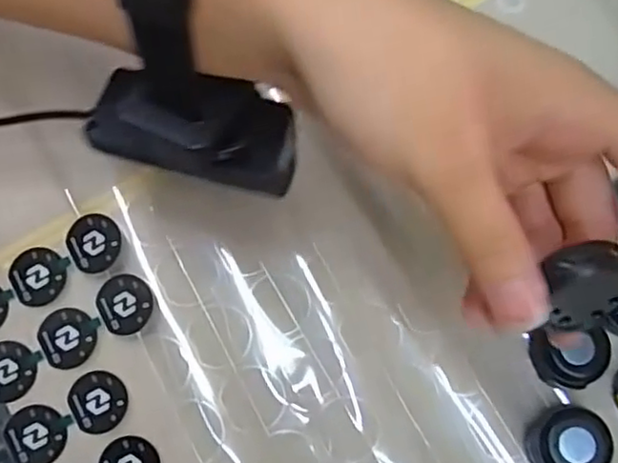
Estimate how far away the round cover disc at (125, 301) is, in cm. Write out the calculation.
Opposite edges: (125, 273), (125, 336)
Actual span ≈ 2.5 cm
Apparent span = 336 - 273 = 63 px
Focal length ≈ 660 px
Distance = focal length · actual span / apparent span = 660 · 2.5 / 63 = 26.2 cm
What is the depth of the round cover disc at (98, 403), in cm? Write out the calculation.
Opposite edges: (97, 371), (97, 434)
Actual span ≈ 2.5 cm
Apparent span = 434 - 371 = 63 px
Distance = focal length · actual span / apparent span = 660 · 2.5 / 63 = 26.2 cm
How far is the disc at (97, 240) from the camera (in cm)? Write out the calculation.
Opposite edges: (94, 213), (94, 274)
Actual span ≈ 2.5 cm
Apparent span = 274 - 213 = 61 px
Distance = focal length · actual span / apparent span = 660 · 2.5 / 61 = 27.0 cm
